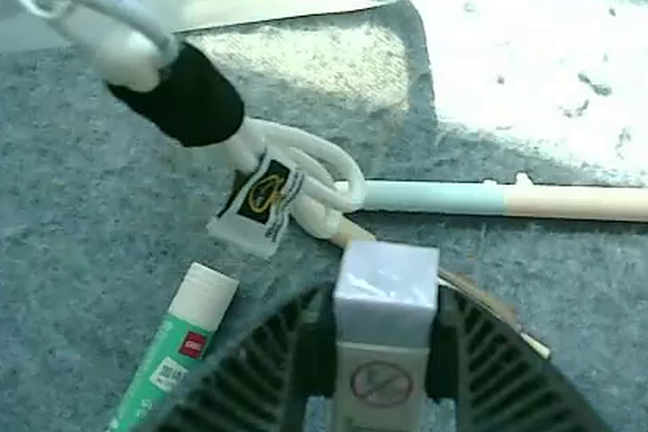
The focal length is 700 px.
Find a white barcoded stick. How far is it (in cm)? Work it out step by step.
Pixel: (373, 415)
Edge pixels: (334, 393), (425, 397)
Size in pixels = sqrt((425 - 334)^2 + (397 - 393)^2) = 91 px
Real size ≈ 1.6 cm
Distance from the camera = focal length * real size / size in pixels = 700 * 1.6 / 91 = 12.3 cm
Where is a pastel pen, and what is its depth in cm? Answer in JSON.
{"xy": [528, 201], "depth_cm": 26.2}
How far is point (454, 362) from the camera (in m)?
0.111
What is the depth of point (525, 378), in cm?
10.2
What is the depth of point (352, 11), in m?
0.318
